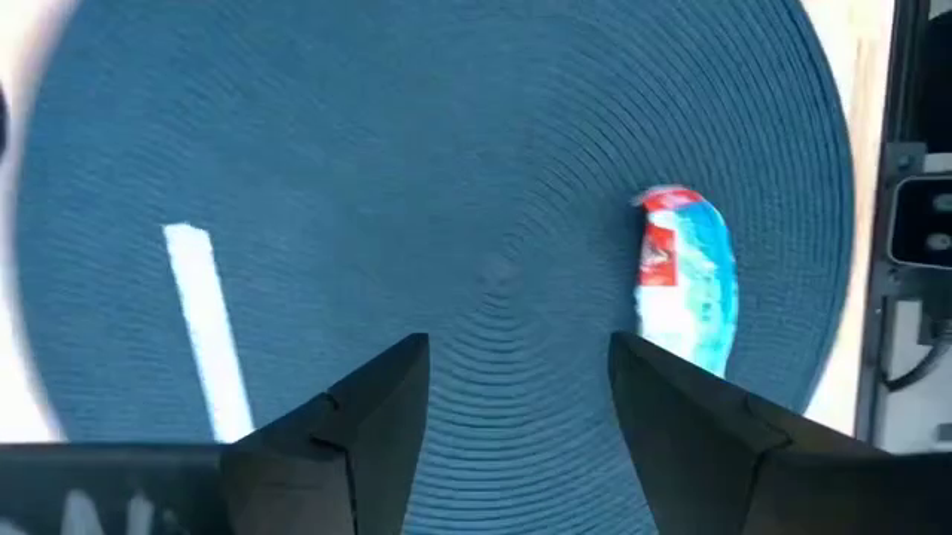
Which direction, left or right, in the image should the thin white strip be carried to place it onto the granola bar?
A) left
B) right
B
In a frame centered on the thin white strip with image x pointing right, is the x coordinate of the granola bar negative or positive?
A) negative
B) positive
B
